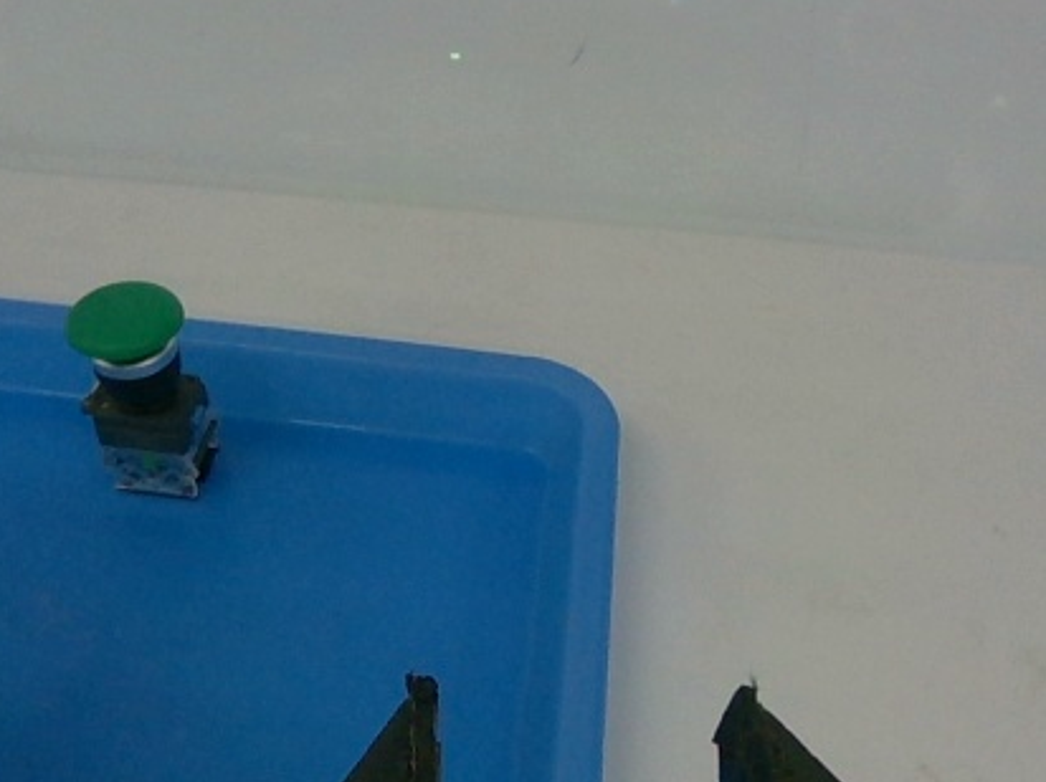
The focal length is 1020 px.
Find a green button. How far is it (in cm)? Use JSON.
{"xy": [127, 320], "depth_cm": 33.5}
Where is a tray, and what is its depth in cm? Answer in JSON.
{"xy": [94, 699], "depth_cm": 32.7}
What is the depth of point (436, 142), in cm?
53.4
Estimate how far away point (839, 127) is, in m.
0.513
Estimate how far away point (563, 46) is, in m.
0.503
